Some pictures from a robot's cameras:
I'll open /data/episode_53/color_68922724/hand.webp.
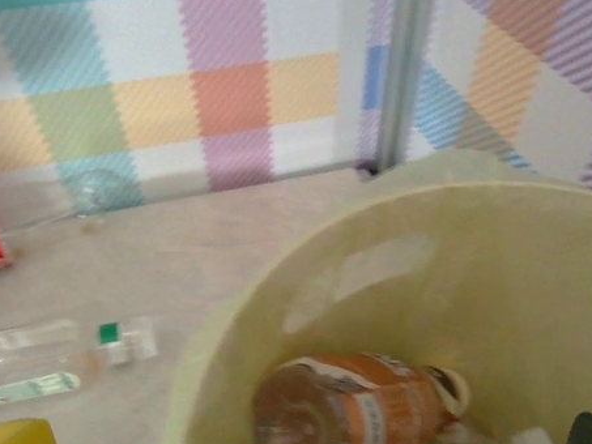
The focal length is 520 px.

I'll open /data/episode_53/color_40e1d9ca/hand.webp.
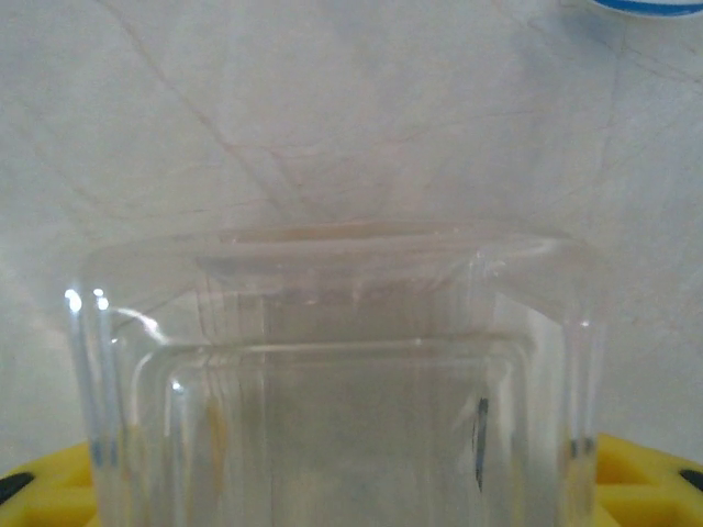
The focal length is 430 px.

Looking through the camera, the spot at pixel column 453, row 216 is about 0.10 m away.
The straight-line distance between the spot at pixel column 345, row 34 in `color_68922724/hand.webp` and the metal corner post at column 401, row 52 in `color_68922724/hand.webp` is 0.07 m.
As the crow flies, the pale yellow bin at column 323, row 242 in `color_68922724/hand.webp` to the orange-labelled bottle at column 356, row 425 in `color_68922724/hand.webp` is 0.07 m.
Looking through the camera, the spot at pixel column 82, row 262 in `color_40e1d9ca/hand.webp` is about 0.10 m away.
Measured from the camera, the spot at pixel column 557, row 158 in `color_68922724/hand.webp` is 0.43 m away.
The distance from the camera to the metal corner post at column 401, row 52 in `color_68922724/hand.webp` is 0.62 m.
